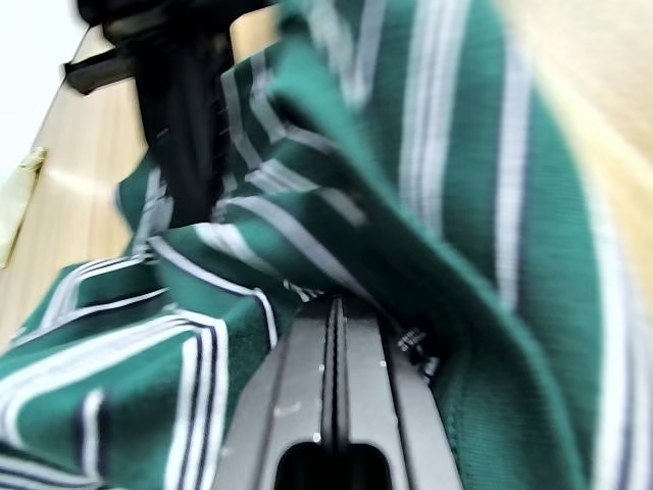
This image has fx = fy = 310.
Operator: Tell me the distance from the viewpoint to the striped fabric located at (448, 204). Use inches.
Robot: 2.8 in.
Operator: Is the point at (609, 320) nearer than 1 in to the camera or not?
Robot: No.
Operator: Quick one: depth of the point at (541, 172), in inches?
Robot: 2.6 in.
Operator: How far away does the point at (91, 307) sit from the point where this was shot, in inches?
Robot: 5.0 in.
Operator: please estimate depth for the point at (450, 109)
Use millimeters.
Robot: 76 mm.
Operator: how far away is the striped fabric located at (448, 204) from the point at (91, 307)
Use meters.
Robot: 0.141 m.
